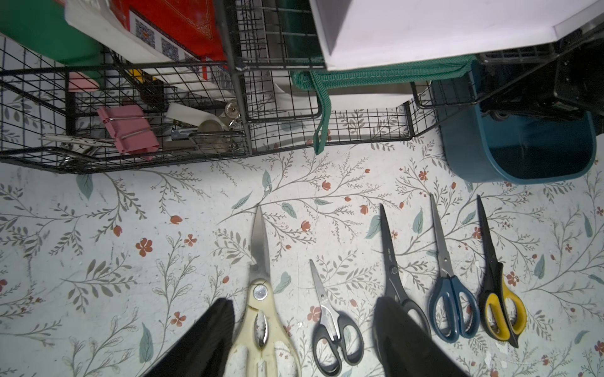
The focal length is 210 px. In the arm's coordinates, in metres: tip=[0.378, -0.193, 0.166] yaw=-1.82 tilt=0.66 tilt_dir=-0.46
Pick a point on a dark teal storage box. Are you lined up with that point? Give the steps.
Dark teal storage box: at (523, 151)
Going straight down, the gripper lands at: (280, 258)
Error right in the picture ≈ 0.352 m
Error up in the picture ≈ 0.136 m
Picture right, in the arm's axes = (cos(yaw), sin(yaw)) = (cos(-1.82), sin(-1.82)) = (-0.247, -0.969)
Picture up, in the arm's axes = (-sin(yaw), cos(yaw)) = (0.969, -0.247)
Move = error right × picture right + error up × picture up = 0.352 × (-0.247, -0.969) + 0.136 × (0.969, -0.247) = (0.045, -0.375) m
Target = tip + move = (0.378, -0.193) + (0.045, -0.375) = (0.423, -0.568) m
Distance to move = √(0.045² + (-0.375)²) = 0.378 m
Lined up (within 0.02 m)? 0.378 ≥ 0.02, so no
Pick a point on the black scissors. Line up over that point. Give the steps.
Black scissors: at (399, 292)
Going straight down, the gripper lands at: (280, 258)
Error right in the picture ≈ 0.146 m
Error up in the picture ≈ -0.040 m
Picture right, in the arm's axes = (cos(yaw), sin(yaw)) = (cos(-1.82), sin(-1.82)) = (-0.247, -0.969)
Picture up, in the arm's axes = (-sin(yaw), cos(yaw)) = (0.969, -0.247)
Move = error right × picture right + error up × picture up = 0.146 × (-0.247, -0.969) + (-0.040) × (0.969, -0.247) = (-0.075, -0.132) m
Target = tip + move = (0.378, -0.193) + (-0.075, -0.132) = (0.303, -0.325) m
Distance to move = √((-0.075)² + (-0.132)²) = 0.152 m
Already lined up (within 0.02 m)? 0.152 ≥ 0.02, so no
